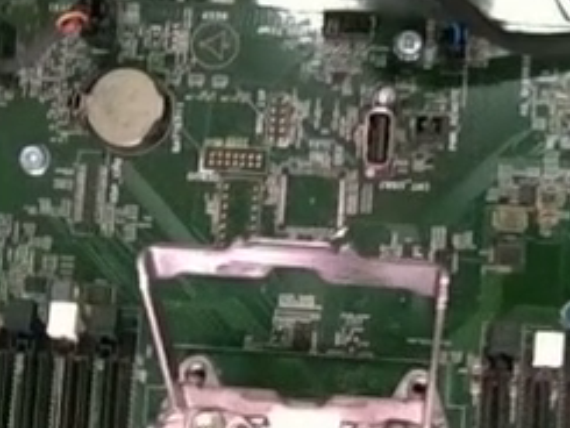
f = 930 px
* **Distance (the round silver battery near 129,103, the cpu cover near 296,336) (inches):** 2.8
* **depth of the round silver battery near 129,103 (inches):** 9.2
* **the round silver battery near 129,103 width across (inches):** 0.9
